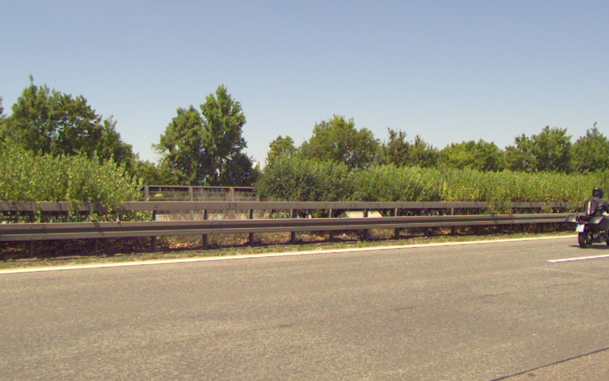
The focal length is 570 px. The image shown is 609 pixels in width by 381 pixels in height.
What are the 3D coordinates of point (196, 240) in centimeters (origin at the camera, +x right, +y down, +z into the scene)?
(-252, 112, 1310)

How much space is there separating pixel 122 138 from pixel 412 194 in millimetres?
21560

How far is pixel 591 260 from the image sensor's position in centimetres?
1260

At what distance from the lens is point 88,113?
31690 millimetres

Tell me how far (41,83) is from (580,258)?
1141 inches

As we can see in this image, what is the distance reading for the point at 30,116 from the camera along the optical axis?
2081cm

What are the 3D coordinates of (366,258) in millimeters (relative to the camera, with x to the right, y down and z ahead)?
(1199, 1298, 11638)

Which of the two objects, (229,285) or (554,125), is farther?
(554,125)

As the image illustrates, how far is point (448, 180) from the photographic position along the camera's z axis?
19.9 meters

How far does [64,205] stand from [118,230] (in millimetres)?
1441

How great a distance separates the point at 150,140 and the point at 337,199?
83.5 feet

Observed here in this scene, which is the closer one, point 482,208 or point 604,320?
point 604,320

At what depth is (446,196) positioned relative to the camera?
18975 millimetres

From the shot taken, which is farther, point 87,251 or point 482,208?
point 482,208

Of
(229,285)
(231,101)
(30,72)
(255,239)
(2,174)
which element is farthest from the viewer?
(231,101)

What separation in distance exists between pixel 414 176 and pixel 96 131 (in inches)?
883

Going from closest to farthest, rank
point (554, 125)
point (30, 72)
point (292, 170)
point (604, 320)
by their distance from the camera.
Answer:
point (604, 320) → point (292, 170) → point (30, 72) → point (554, 125)

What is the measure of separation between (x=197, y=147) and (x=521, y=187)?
22473 mm

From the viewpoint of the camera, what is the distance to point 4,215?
10884 mm

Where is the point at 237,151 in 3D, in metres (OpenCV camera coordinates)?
(-4.96, -2.77, 41.84)

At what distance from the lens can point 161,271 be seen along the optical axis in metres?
9.04

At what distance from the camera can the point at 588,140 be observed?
235 ft

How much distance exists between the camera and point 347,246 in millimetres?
13641
